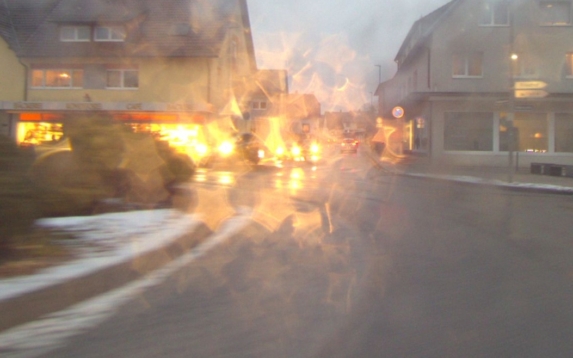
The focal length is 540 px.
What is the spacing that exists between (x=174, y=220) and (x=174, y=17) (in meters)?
29.9

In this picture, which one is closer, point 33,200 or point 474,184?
point 33,200

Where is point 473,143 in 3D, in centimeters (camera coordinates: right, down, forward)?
(1056, -190, 2968)

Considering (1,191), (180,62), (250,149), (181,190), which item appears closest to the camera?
(1,191)

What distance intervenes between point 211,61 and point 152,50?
3533 mm

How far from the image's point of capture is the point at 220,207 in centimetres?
941

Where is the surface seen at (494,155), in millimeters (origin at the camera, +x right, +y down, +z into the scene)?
(11670, -1258, 29469)

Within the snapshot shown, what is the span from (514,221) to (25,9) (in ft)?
122

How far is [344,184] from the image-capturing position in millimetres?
15248

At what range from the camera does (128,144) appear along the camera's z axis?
28.1 feet

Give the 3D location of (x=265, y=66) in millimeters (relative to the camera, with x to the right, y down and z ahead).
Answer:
(-2581, -13348, 65347)

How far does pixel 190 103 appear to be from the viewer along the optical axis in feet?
102

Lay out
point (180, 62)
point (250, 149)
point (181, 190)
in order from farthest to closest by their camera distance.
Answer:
point (180, 62)
point (250, 149)
point (181, 190)

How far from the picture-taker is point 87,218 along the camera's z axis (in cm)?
642

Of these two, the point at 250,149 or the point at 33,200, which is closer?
the point at 33,200

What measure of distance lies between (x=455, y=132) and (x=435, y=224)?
74.1 feet

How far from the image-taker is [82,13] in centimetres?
3352

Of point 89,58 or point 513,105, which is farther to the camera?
point 89,58

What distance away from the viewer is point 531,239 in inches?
304

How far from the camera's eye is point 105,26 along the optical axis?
33.4 meters

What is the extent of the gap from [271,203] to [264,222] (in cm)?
210

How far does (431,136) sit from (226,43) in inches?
595

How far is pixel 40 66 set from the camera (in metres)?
33.5
